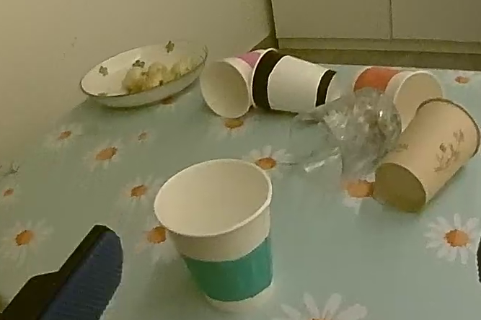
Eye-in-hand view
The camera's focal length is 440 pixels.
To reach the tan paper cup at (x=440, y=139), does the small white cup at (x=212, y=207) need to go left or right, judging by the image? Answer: right
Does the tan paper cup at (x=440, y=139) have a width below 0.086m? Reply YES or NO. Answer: YES
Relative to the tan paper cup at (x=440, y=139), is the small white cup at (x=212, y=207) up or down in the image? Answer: down
